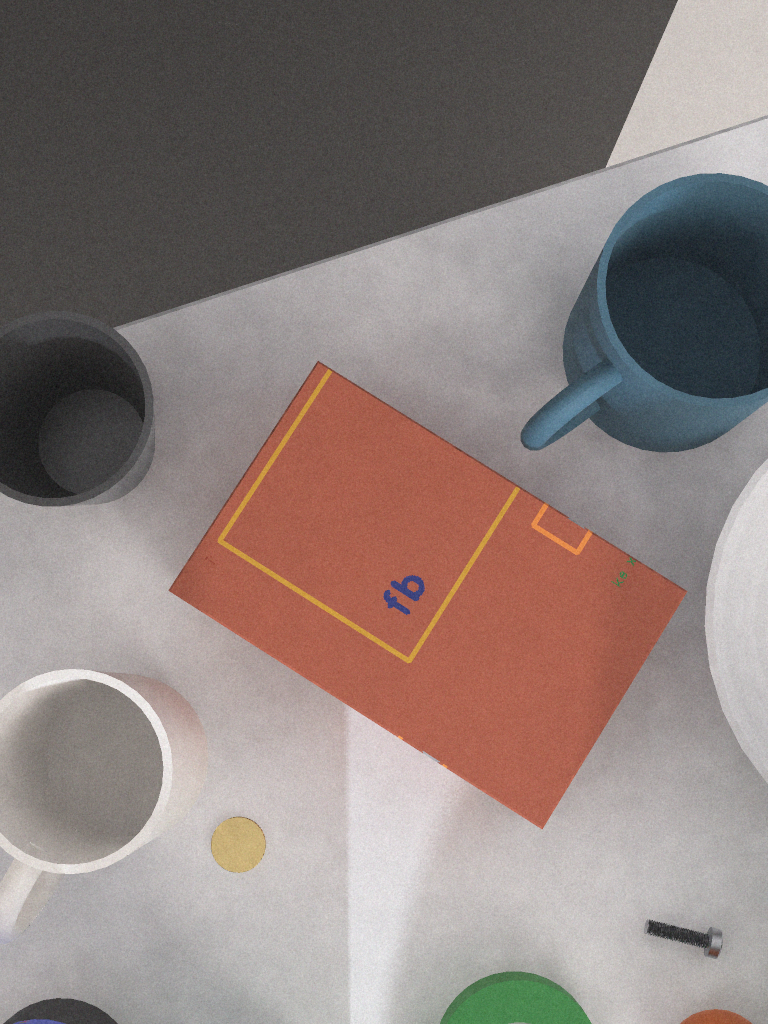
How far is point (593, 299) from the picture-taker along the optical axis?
54.1 cm

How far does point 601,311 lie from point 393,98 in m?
0.557

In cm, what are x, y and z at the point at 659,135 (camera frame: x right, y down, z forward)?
(28.3, -38.7, 159.0)

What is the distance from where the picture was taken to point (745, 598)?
1.965 ft

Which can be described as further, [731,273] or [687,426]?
[731,273]

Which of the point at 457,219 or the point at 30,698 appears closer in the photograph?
the point at 30,698

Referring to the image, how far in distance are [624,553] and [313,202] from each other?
70.4 cm

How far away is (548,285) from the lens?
0.633 meters

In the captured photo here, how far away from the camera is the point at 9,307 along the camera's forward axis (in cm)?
120.3

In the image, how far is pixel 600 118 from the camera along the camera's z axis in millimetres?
1229

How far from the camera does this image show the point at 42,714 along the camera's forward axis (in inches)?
22.46

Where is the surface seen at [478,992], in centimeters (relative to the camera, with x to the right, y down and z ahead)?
(3.6, 18.0, 58.1)

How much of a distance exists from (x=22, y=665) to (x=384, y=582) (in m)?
0.159

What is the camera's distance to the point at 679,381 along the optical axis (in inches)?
24.59

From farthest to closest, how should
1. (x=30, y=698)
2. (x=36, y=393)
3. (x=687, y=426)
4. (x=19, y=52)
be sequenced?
(x=19, y=52) > (x=36, y=393) > (x=687, y=426) > (x=30, y=698)

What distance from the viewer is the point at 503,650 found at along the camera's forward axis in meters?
0.552

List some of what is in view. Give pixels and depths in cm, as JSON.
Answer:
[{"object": "bolt", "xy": [688, 936], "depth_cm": 59.5}]

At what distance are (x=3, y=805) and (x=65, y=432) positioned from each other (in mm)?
164
